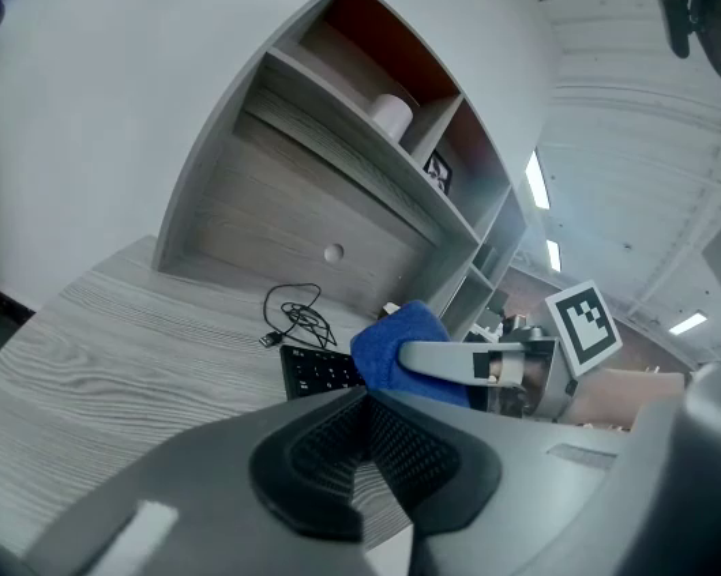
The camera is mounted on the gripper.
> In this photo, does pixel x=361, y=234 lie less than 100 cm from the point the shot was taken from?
yes
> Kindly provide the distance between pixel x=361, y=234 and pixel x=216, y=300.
35.7 cm
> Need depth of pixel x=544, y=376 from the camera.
11.0 cm
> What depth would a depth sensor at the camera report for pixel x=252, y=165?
32.7 cm
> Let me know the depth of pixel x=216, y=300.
25.4 cm
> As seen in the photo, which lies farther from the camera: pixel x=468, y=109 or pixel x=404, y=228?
pixel x=404, y=228
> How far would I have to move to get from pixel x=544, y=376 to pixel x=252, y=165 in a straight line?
49.5 cm
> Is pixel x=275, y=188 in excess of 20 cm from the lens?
yes
